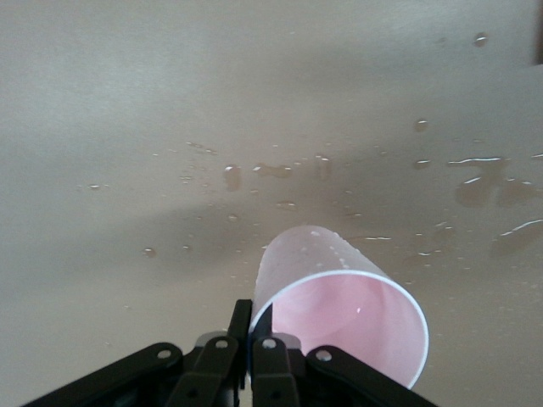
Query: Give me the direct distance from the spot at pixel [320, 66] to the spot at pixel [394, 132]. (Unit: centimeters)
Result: 8.9cm
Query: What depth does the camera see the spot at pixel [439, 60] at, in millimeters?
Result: 274mm
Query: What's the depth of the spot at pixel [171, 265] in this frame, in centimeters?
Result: 33.5cm
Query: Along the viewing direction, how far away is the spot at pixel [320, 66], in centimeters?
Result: 27.1cm
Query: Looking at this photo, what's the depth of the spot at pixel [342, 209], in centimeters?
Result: 32.1cm
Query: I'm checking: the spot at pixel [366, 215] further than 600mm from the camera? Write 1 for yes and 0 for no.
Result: 0
